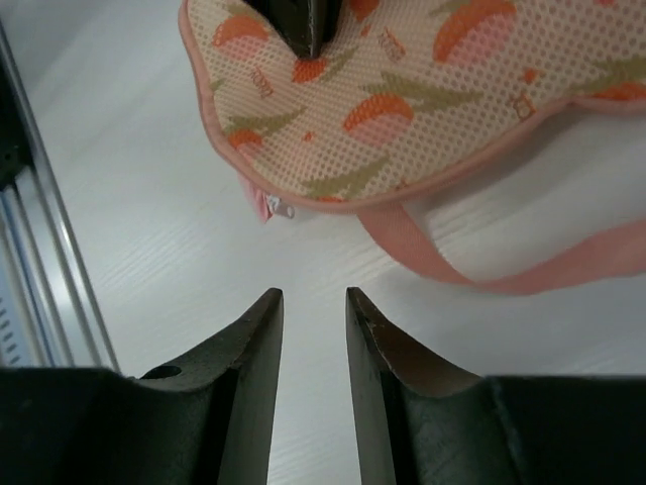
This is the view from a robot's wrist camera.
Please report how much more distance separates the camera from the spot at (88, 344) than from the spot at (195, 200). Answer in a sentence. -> Compared with the spot at (195, 200), the spot at (88, 344) is farther from the lens by 4.7 centimetres.
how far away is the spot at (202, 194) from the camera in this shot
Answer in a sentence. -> The spot at (202, 194) appears at a camera distance of 25.9 centimetres.
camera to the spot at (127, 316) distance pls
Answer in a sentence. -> Along the camera's viewing axis, the spot at (127, 316) is 29.1 centimetres out.
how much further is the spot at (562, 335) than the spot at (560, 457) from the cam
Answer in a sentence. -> The spot at (562, 335) is farther from the camera than the spot at (560, 457) by 13.9 centimetres.
